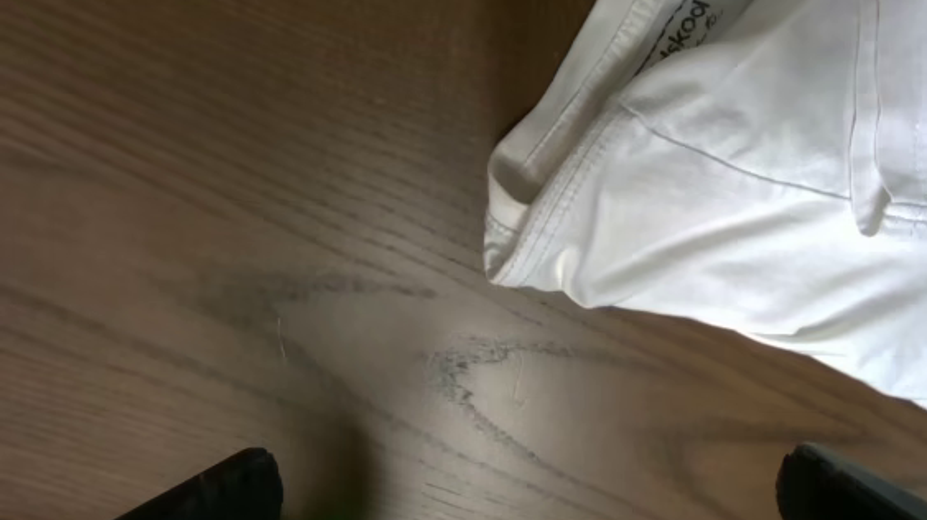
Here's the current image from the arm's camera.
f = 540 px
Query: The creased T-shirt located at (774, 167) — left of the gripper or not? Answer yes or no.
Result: no
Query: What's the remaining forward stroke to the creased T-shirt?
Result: 127 millimeters
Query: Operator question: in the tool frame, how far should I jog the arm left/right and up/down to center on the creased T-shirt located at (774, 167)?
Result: right by 92 millimeters / up by 24 millimeters
